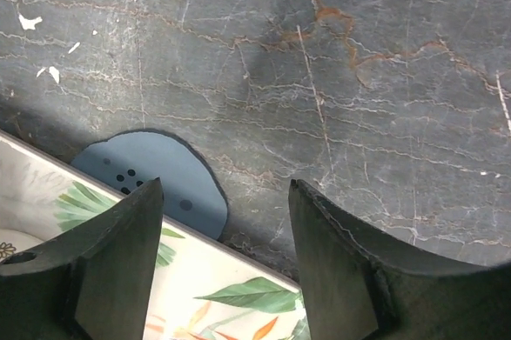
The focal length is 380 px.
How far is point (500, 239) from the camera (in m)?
0.198
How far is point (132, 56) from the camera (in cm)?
17.4
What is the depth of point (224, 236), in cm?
21.4
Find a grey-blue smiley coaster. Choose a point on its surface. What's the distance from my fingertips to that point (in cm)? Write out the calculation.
Where the fingertips would meet: at (224, 187), depth ≈ 15.0 cm
Grey-blue smiley coaster: at (142, 156), depth ≈ 19.4 cm
Ahead = object depth − fingertip depth = 19.4 − 15.0 = 4.4 cm
Right of the fingertips ≈ -4.3 cm
Down from the fingertips ≈ -1.1 cm
Straight-line distance = √(ahead² + right² + down²) = √(4.4² + (-4.3)² + (-1.1)²) = 6.2 cm
